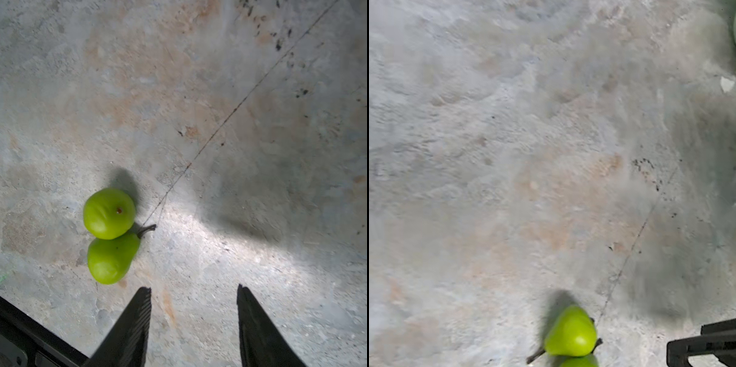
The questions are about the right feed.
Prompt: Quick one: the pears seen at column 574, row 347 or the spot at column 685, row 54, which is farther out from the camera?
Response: spot at column 685, row 54

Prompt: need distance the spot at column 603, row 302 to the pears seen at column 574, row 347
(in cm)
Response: 5.0

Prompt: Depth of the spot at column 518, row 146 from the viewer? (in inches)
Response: 11.6

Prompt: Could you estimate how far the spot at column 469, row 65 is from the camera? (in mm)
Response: 295

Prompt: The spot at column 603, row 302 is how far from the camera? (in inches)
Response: 11.4

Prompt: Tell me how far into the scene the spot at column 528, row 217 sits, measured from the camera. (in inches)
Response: 11.2

